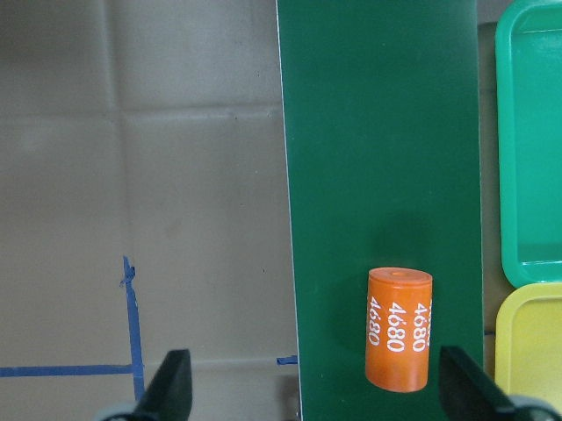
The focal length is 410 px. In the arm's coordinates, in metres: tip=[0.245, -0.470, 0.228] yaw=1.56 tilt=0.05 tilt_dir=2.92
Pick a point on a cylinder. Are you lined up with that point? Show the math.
Cylinder: at (399, 296)
Going straight down, the gripper lands at: (297, 276)
Gap right in the image ≈ 0.066 m
Gap up in the image ≈ -0.005 m
Image right, in the arm's axes = (cos(yaw), sin(yaw)) = (cos(1.56), sin(1.56)) = (0.011, 1.000)
Image up, in the arm's axes = (-sin(yaw), cos(yaw)) = (-1.000, 0.011)
Move = gap right · image right + gap up · image up = 0.066 · (0.011, 1.000) + (-0.005) · (-1.000, 0.011) = (0.006, 0.066) m
New position = tip + move = (0.245, -0.470) + (0.006, 0.066) = (0.251, -0.404) m
Length of the move = √(0.006² + 0.066²) = 0.066 m
Lined up (within 0.02 m)? 0.066 ≥ 0.02, so no
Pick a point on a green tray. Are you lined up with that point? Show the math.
Green tray: at (529, 26)
Going straight down, the gripper lands at: (297, 276)
Gap right in the image ≈ 0.214 m
Gap up in the image ≈ 0.211 m
Image right, in the arm's axes = (cos(yaw), sin(yaw)) = (cos(1.56), sin(1.56)) = (0.011, 1.000)
Image up, in the arm's axes = (-sin(yaw), cos(yaw)) = (-1.000, 0.011)
Move = gap right · image right + gap up · image up = 0.214 · (0.011, 1.000) + 0.211 · (-1.000, 0.011) = (-0.209, 0.216) m
New position = tip + move = (0.245, -0.470) + (-0.209, 0.216) = (0.036, -0.254) m
Length of the move = √((-0.209)² + 0.216²) = 0.301 m
Lined up (within 0.02 m)? 0.301 ≥ 0.02, so no
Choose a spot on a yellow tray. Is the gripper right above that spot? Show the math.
Yellow tray: at (529, 316)
Going straight down, the gripper lands at: (297, 276)
Gap right in the image ≈ 0.228 m
Gap up in the image ≈ -0.059 m
Image right, in the arm's axes = (cos(yaw), sin(yaw)) = (cos(1.56), sin(1.56)) = (0.011, 1.000)
Image up, in the arm's axes = (-sin(yaw), cos(yaw)) = (-1.000, 0.011)
Move = gap right · image right + gap up · image up = 0.228 · (0.011, 1.000) + (-0.059) · (-1.000, 0.011) = (0.062, 0.227) m
New position = tip + move = (0.245, -0.470) + (0.062, 0.227) = (0.307, -0.243) m
Length of the move = √(0.062² + 0.227²) = 0.235 m
Lined up (within 0.02 m)? 0.235 ≥ 0.02, so no
